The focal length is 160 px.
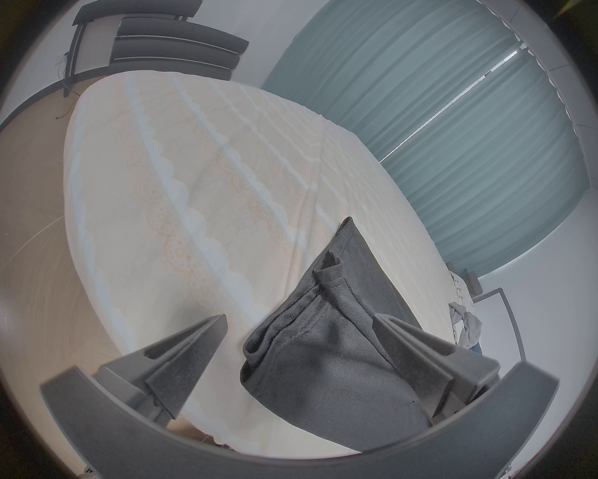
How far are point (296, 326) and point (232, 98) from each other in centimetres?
35.8

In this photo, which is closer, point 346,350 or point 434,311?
point 346,350

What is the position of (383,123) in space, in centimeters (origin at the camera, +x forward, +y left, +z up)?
(114.3, -75.9, 102.9)

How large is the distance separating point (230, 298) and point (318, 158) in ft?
0.949

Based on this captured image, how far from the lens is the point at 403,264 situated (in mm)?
318

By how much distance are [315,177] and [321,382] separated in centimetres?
25.1

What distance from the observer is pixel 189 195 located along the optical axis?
106 millimetres

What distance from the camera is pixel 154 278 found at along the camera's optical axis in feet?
0.235

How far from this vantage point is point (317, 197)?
218mm

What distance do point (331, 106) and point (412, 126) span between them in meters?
0.775

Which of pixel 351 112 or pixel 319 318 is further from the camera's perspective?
pixel 351 112

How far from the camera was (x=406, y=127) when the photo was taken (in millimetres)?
1053

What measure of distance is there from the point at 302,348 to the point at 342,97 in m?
1.835

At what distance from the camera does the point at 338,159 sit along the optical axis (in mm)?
382

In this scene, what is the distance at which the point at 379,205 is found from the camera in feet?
1.335

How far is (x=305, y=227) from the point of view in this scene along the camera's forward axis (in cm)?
16.9

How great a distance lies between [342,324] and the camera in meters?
0.124

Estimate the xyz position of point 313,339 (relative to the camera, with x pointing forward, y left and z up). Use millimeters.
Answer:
(105, -11, -72)

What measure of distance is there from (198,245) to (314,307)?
0.309 ft

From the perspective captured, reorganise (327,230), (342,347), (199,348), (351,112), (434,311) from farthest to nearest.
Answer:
1. (351,112)
2. (434,311)
3. (327,230)
4. (342,347)
5. (199,348)

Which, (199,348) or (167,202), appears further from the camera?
(167,202)

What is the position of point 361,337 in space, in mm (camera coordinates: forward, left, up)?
(127, -57, -89)

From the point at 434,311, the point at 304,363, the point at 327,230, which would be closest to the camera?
the point at 304,363
